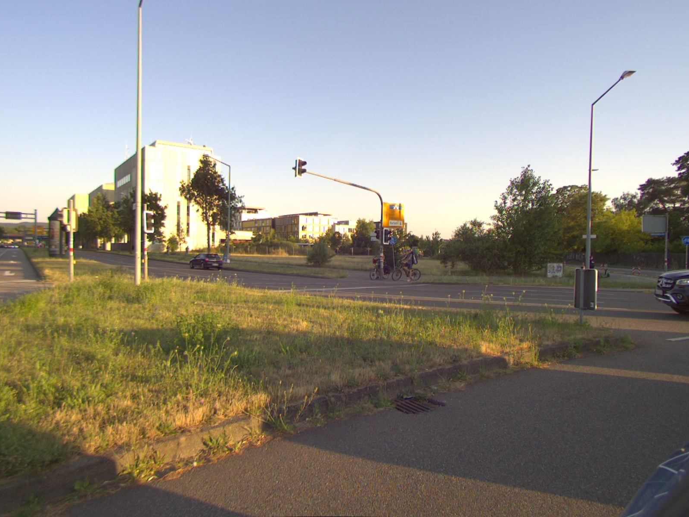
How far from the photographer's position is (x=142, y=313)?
26.2 feet

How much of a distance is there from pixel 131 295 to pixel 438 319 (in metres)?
8.12

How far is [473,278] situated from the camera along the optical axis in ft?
82.5

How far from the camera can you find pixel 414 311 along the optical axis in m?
9.27

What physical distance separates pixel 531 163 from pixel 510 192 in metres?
2.39

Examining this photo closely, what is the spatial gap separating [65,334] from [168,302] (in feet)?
13.0

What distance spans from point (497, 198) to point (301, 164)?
685 inches

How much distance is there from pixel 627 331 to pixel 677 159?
6475cm

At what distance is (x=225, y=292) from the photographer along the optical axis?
12.0m

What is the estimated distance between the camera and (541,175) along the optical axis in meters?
31.3

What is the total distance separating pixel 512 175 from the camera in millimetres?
32317

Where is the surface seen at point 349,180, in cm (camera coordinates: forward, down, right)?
(2436, -426, 27)

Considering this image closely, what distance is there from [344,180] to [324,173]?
5.00 ft

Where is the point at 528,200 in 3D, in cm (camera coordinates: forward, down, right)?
(3156, -407, 1338)

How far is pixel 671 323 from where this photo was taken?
9.90 meters

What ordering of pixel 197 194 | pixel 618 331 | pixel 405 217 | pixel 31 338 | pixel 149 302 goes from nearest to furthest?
1. pixel 31 338
2. pixel 618 331
3. pixel 149 302
4. pixel 405 217
5. pixel 197 194

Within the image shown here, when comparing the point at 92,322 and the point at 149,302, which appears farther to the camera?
the point at 149,302

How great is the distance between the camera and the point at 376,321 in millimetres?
7784

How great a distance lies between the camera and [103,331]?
6.41m

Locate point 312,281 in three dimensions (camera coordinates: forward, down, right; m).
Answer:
(23.04, 1.18, -1.72)

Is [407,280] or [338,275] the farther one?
[338,275]

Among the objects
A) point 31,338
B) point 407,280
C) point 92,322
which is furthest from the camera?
point 407,280

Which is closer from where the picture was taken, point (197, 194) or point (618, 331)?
point (618, 331)
